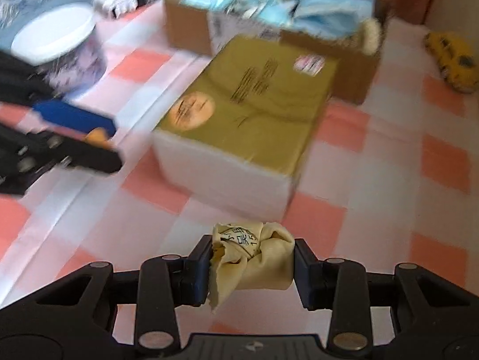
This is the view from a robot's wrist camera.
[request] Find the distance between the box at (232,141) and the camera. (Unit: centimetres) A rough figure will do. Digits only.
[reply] 20
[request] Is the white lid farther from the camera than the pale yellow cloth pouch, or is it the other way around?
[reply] white lid
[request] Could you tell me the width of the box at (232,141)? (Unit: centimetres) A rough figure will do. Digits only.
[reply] 9
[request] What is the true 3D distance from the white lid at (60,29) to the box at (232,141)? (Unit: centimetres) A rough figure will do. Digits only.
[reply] 23
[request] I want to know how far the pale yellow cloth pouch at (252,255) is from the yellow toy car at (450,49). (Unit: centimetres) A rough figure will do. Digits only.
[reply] 38
